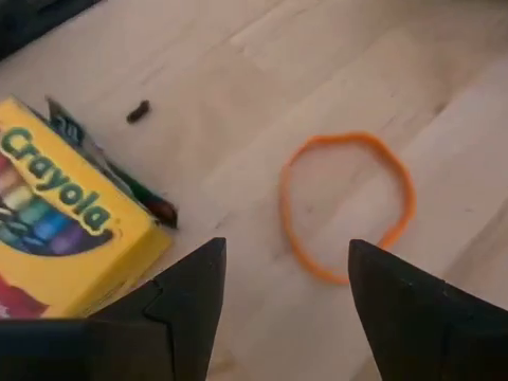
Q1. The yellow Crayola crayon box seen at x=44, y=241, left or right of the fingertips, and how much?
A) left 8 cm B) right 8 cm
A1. A

